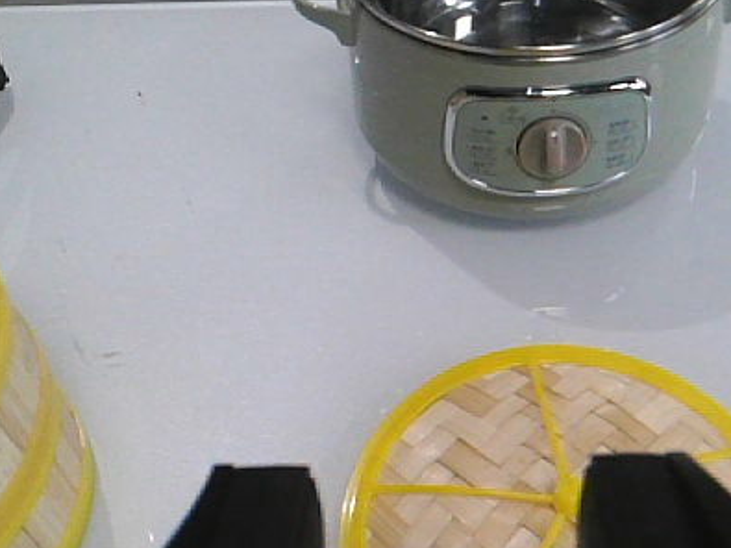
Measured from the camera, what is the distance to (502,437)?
0.458m

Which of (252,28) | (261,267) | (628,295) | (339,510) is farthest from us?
(252,28)

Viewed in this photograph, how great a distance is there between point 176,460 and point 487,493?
0.177 metres

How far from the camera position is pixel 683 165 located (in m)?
0.633

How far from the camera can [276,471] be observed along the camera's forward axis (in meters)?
0.106

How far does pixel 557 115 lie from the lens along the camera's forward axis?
1.667 ft

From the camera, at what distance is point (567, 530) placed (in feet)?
1.356

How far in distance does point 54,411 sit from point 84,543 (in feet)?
0.235

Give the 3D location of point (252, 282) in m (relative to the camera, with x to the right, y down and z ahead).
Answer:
(-0.072, 0.005, 0.594)

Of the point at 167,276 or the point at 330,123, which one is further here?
the point at 330,123

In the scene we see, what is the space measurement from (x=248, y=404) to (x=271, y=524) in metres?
0.436

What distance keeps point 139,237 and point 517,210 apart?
0.842 ft

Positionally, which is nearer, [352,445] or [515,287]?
[352,445]

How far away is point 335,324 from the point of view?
0.563m

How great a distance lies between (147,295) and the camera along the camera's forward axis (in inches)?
23.42

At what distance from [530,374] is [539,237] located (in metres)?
0.133

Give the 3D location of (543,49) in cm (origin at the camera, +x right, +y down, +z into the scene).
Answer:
(9.7, -12.2, 49.2)

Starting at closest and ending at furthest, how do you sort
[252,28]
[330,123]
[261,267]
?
[261,267], [330,123], [252,28]

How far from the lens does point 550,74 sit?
49.6 centimetres

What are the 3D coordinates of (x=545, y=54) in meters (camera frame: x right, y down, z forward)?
(0.097, -0.119, 0.490)

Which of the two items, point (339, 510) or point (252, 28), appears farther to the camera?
point (252, 28)

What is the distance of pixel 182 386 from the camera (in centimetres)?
54.2

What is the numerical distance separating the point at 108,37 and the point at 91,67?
0.139 feet
